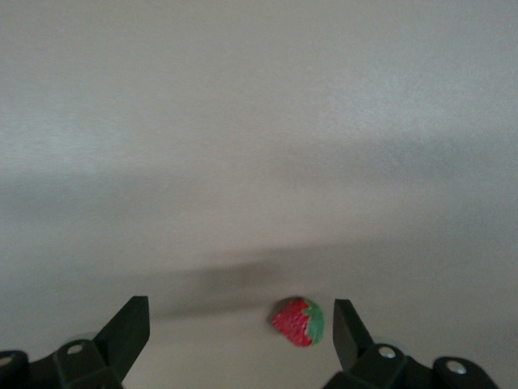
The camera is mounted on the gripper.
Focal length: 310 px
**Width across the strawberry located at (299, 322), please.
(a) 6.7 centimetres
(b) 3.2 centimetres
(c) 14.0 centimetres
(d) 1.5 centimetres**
b

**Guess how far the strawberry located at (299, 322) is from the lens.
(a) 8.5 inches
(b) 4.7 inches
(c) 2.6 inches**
a

